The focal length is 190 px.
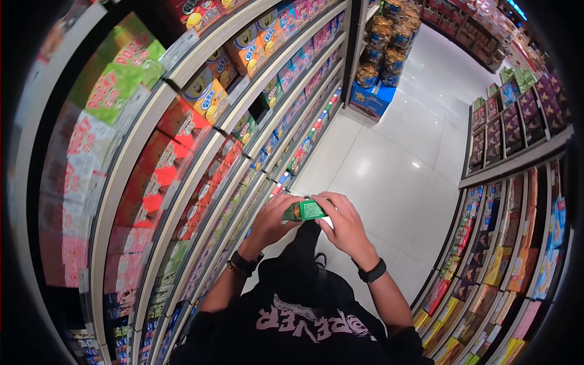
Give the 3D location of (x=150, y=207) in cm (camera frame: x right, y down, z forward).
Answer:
(-37.0, 6.7, 37.9)

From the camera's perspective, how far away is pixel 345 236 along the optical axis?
347 mm

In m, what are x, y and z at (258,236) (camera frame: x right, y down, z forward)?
(-0.077, 0.120, 0.397)

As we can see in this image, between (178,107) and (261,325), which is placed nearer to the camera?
(261,325)

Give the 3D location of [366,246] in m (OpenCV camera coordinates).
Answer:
(0.144, 0.129, 0.337)

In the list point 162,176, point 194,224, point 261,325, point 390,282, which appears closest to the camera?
point 261,325

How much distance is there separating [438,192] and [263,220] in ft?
4.957

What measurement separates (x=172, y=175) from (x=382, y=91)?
4.521ft

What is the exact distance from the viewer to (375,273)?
12.78 inches

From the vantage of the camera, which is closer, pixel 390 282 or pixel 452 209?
pixel 390 282

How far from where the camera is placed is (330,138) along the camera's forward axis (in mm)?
1435

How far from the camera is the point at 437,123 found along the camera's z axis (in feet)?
4.318

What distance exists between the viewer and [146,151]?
11.91 inches

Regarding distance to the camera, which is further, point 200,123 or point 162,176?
point 200,123

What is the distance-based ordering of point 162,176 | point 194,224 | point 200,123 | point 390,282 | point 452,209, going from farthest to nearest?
point 452,209
point 194,224
point 200,123
point 162,176
point 390,282

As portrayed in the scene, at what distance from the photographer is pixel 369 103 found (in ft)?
4.187

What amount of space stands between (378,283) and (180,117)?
56.4 cm

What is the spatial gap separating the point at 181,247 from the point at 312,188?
1.069m

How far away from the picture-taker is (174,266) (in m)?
0.565

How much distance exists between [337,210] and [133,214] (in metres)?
0.486

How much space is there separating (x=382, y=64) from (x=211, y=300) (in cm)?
154.9

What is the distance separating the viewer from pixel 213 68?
397mm

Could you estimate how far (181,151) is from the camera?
40.5cm
